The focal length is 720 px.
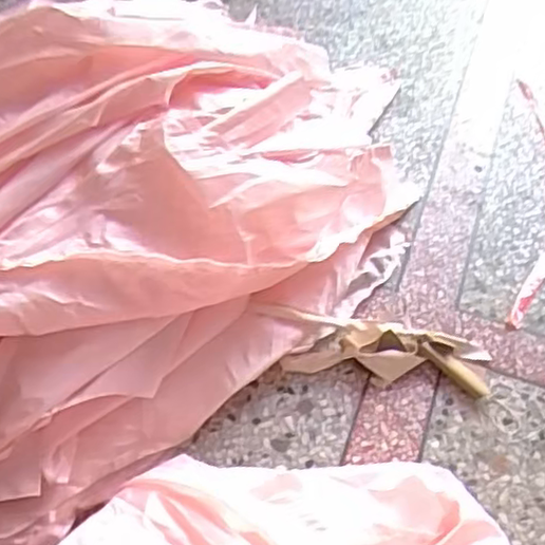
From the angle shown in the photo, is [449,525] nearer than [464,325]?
Yes

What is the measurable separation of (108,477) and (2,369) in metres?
0.135

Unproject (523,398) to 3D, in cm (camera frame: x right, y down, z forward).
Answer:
(25.2, 12.7, 71.3)

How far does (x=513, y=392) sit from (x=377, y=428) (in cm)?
14.8

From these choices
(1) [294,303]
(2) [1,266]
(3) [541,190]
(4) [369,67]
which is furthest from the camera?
(4) [369,67]

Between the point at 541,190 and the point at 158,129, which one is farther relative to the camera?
the point at 541,190

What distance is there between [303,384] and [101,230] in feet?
0.827

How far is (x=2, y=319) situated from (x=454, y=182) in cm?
58.3

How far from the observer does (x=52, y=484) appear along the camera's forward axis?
1.900 ft

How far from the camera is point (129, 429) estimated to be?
0.626 metres

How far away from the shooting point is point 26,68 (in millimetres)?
626

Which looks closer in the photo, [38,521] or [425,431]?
[38,521]

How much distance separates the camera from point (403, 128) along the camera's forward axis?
963mm

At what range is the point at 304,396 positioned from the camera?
0.705m

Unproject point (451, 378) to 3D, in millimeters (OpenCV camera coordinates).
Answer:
(182, 108, 721)

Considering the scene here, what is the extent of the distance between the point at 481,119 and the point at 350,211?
0.312 metres

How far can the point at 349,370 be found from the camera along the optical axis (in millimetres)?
720

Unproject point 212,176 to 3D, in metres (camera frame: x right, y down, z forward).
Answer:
(-0.053, -0.085, 0.646)

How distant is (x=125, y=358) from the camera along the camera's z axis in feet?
1.989

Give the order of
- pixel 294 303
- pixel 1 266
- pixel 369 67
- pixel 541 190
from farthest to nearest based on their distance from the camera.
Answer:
pixel 369 67 → pixel 541 190 → pixel 294 303 → pixel 1 266

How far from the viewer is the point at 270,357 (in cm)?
68.5

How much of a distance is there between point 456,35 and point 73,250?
78.2 centimetres

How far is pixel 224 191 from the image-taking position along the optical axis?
0.643 m
